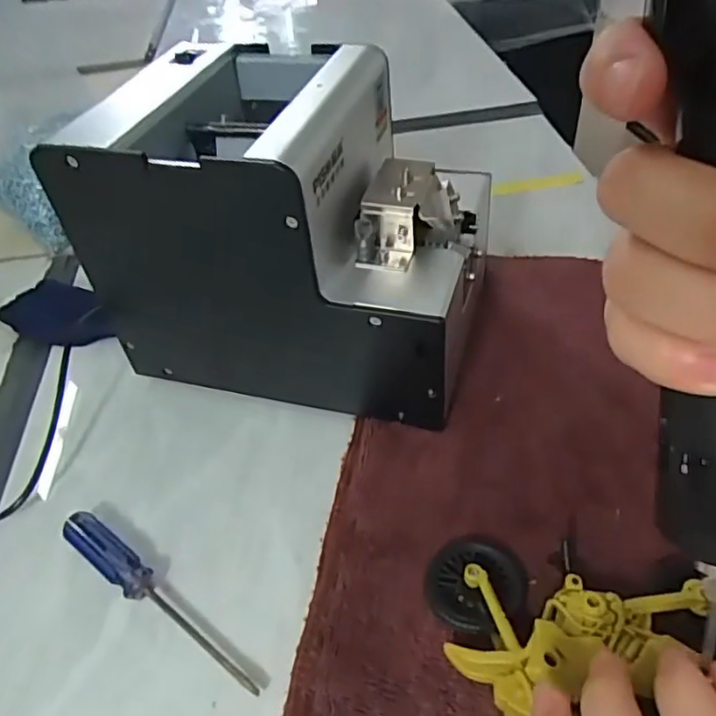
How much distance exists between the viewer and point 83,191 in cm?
26.3

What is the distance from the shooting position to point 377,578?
0.252 metres

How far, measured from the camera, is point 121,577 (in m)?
0.266

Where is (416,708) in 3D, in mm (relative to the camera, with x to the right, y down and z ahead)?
(21, 127, 222)

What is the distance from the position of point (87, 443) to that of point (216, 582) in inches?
4.66

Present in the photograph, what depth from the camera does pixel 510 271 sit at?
391mm

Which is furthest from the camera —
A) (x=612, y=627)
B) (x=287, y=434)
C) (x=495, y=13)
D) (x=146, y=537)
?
(x=495, y=13)

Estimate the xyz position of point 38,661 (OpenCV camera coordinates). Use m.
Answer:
(-0.132, 0.125, 0.253)

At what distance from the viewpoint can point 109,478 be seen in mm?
314

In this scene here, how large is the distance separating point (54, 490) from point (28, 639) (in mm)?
75

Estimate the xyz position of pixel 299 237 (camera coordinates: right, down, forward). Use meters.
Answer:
(-0.023, -0.049, 0.247)

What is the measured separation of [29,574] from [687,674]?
0.265 m

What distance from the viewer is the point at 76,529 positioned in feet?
0.919

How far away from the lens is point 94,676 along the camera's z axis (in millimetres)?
248

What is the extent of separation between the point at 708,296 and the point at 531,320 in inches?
8.97

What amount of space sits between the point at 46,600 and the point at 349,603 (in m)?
0.136

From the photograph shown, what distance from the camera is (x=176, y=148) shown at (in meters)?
0.303

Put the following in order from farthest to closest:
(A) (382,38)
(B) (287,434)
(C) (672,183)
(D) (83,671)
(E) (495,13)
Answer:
(A) (382,38) > (E) (495,13) > (B) (287,434) > (D) (83,671) > (C) (672,183)

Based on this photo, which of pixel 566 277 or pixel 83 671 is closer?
pixel 83 671

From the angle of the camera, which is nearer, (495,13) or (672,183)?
(672,183)

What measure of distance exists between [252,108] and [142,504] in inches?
8.67

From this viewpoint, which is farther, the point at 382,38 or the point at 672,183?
the point at 382,38

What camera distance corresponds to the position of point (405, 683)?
8.95 inches
